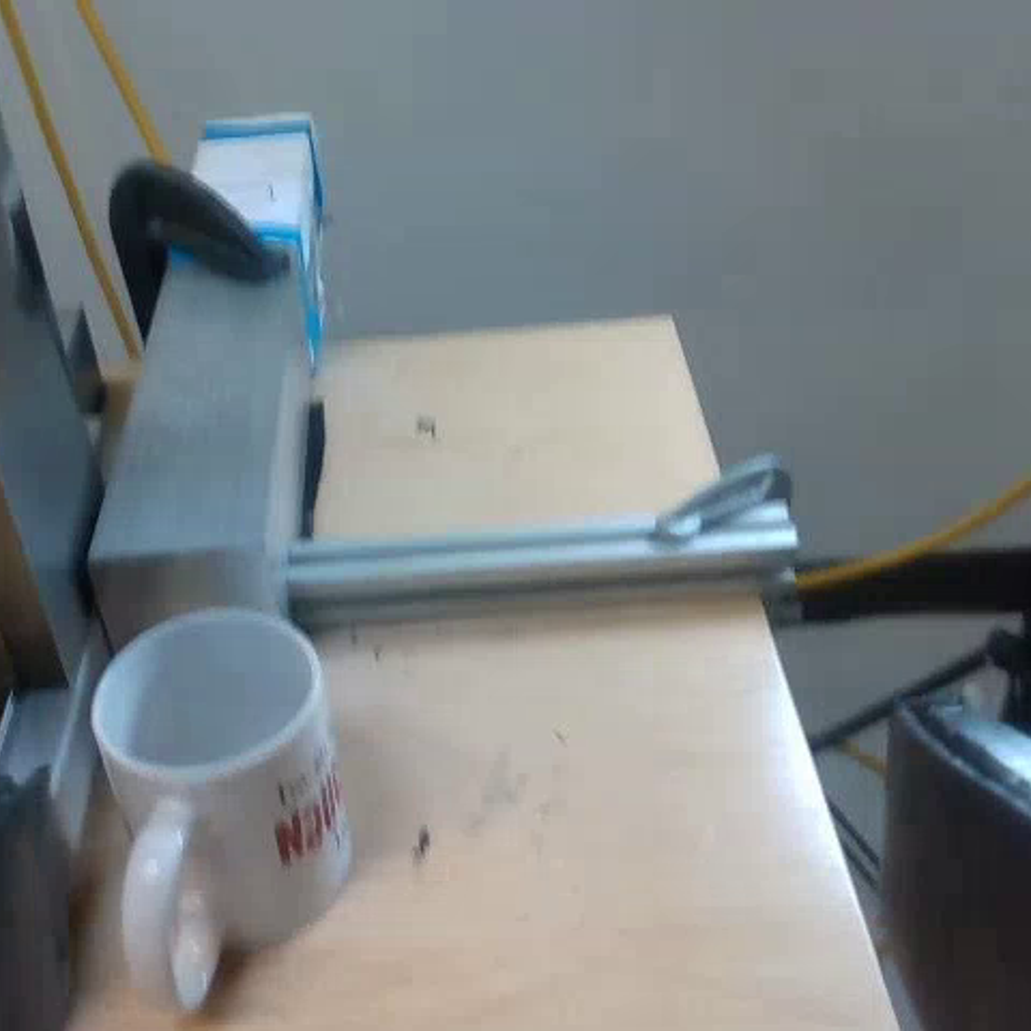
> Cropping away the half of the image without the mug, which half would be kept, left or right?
left
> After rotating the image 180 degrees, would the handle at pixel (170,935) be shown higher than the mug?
yes
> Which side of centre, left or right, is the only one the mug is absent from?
right
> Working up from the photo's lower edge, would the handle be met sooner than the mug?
yes
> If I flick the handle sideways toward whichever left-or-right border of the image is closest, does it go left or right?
left
